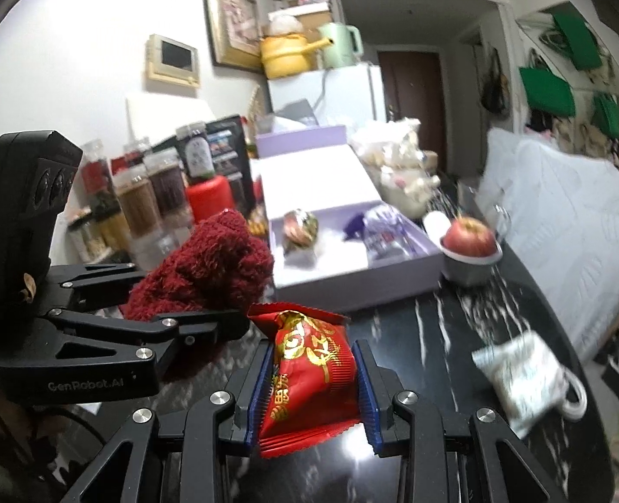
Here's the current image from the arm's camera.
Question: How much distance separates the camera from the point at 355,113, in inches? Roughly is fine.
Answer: 42in

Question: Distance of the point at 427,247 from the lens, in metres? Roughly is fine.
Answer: 0.36m

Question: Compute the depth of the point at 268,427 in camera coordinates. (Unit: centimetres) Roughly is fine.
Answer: 8cm

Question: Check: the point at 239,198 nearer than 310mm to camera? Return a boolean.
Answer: false

